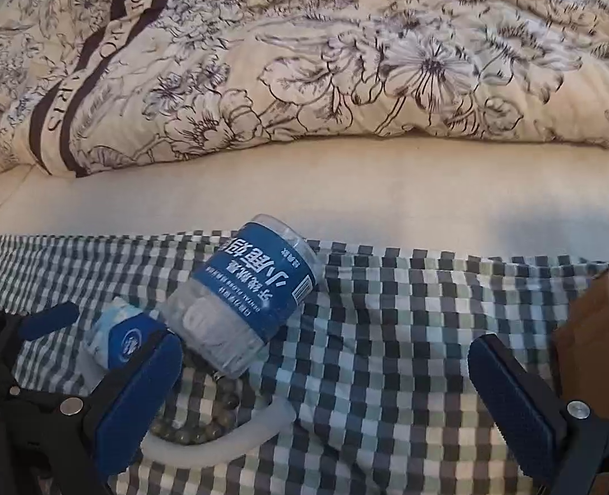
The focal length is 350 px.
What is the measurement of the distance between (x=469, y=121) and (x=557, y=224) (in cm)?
11.2

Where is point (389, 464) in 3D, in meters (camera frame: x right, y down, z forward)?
(0.043, 0.116, 0.154)

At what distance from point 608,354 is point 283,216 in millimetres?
241

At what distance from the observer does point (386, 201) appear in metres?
0.264

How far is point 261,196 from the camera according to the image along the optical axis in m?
0.297

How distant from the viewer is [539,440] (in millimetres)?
59

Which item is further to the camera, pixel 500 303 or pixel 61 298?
pixel 61 298

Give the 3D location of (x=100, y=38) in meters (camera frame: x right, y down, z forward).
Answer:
(-0.368, -0.361, 0.449)

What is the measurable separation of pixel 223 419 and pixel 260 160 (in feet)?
0.758

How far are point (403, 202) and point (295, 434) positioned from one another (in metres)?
0.183

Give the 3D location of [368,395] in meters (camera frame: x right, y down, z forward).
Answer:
(0.035, 0.085, 0.182)

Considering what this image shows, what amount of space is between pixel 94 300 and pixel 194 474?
0.565 ft

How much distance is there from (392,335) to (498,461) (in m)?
0.098

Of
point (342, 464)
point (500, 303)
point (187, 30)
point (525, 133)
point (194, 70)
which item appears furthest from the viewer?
point (187, 30)

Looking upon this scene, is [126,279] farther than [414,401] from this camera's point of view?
Yes

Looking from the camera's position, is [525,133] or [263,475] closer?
[263,475]

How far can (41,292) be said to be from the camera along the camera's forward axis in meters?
0.284

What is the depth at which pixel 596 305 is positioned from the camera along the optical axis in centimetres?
11.4

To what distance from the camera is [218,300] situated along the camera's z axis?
0.576ft

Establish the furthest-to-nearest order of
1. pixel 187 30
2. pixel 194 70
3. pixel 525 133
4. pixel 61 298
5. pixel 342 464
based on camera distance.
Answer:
1. pixel 187 30
2. pixel 194 70
3. pixel 61 298
4. pixel 525 133
5. pixel 342 464

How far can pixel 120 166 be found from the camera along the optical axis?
0.373 m

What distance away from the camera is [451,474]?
14.1 cm

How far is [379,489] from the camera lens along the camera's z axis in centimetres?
14.9
